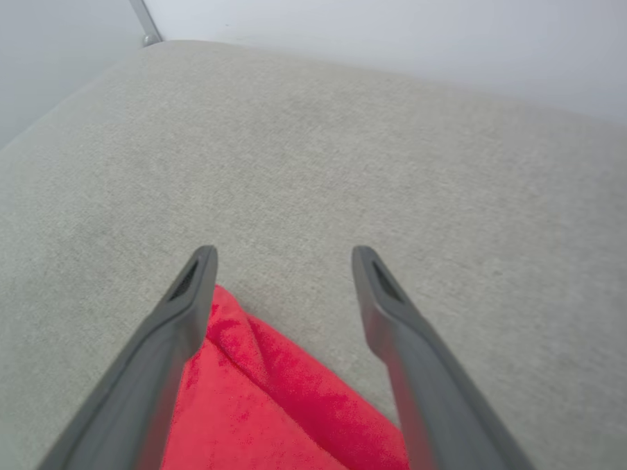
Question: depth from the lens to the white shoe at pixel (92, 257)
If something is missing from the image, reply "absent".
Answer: absent

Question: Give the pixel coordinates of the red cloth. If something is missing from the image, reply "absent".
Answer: (267, 407)

